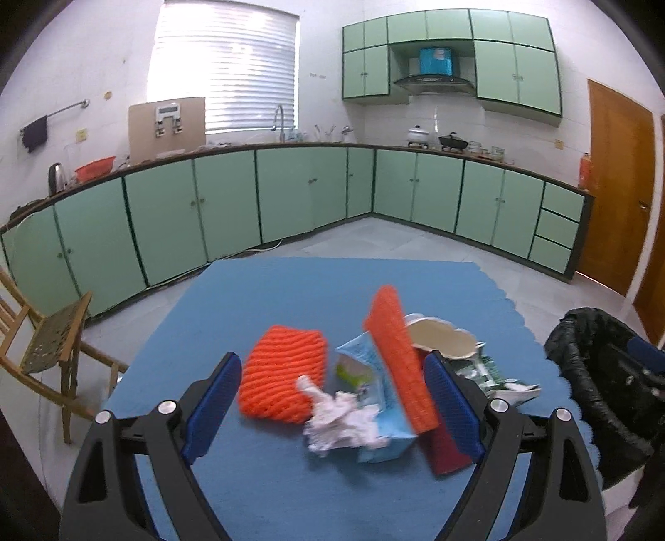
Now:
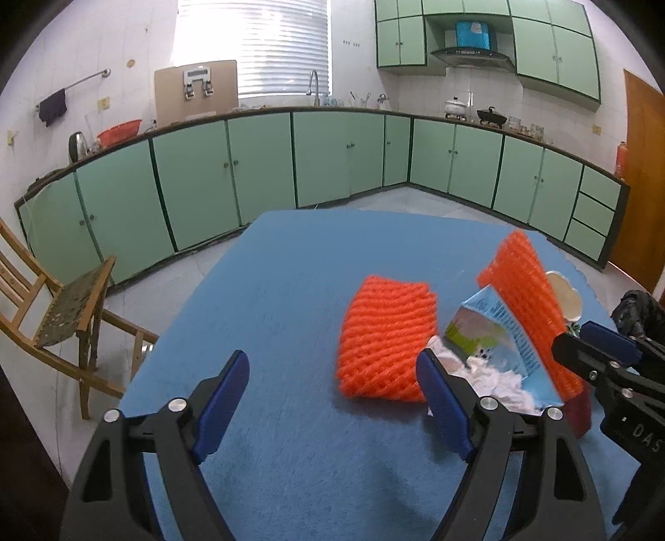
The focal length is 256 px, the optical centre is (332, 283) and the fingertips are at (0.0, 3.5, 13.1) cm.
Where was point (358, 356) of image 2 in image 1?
[250, 387]
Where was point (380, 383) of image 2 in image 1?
[264, 408]
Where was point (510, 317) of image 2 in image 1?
[380, 360]
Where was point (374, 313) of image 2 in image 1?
[269, 356]
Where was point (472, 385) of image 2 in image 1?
[316, 416]
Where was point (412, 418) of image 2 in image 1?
[295, 434]
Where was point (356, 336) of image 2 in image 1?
[251, 373]
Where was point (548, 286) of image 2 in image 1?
[405, 335]
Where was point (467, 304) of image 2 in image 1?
[342, 349]
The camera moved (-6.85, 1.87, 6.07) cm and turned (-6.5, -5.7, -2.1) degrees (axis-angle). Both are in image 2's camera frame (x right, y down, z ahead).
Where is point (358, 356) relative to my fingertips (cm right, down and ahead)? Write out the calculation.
In image 1: (250, 387)
Lens distortion: too large to triangulate
Depth ≈ 15.5 cm
Right of the camera = (x - centre x) × depth / focal length = (358 - 332) × 15.5 / 256 = 1.6 cm
Down from the camera = (y - centre y) × depth / focal length = (356 - 283) × 15.5 / 256 = 4.4 cm
Offset = (right, down, depth) - fingertips = (1.6, 4.4, 15.5) - (0.0, 3.5, 13.1) = (1.6, 0.9, 2.4) cm
If I closed now, would that point be between the fingertips? no
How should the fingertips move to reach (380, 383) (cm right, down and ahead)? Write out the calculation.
In image 1: (264, 408)
Lens distortion: too large to triangulate
Depth ≈ 14.3 cm
Right of the camera ≈ 2.9 cm
Down from the camera ≈ 6.0 cm
Offset = (right, down, depth) - fingertips = (2.9, 6.0, 14.3) - (0.0, 3.5, 13.1) = (2.9, 2.5, 1.2) cm
If I closed now, would that point be between the fingertips? no
